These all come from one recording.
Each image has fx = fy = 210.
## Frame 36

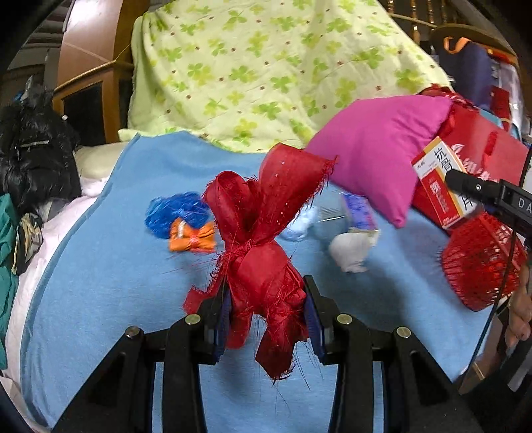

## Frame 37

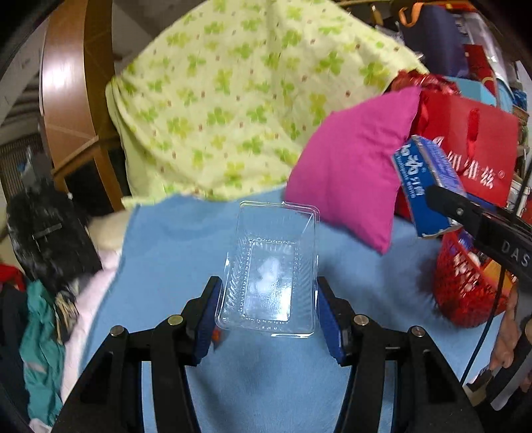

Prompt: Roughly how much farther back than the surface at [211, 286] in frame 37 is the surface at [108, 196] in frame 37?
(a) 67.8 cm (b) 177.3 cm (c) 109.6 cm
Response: a

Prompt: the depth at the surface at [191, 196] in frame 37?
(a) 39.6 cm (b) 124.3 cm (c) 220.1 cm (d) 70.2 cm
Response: d

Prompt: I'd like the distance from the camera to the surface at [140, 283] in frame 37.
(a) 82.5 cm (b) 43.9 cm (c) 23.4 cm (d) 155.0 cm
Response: b

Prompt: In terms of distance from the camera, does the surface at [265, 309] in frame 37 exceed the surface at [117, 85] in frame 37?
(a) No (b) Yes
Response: a

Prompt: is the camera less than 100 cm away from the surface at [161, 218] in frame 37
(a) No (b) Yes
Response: b

